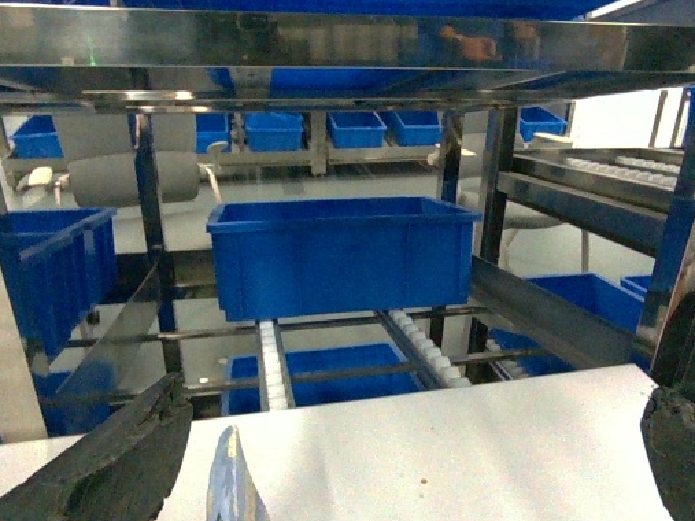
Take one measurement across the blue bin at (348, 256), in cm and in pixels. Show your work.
True span ≈ 42.6 cm
Edge pixels: (216, 262), (470, 251)
Span in pixels = √((470 - 216)² + (262 - 251)²) = 254 px
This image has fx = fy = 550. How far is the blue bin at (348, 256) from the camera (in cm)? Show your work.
Distance from the camera = focal length × true span / span in pixels = 550 × 42.6 / 254 = 92.2 cm
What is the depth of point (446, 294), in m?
0.962
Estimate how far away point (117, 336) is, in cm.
80.6
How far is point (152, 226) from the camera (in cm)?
108.1
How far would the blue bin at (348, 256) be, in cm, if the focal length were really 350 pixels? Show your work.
Distance from the camera = focal length × true span / span in pixels = 350 × 42.6 / 254 = 58.7 cm
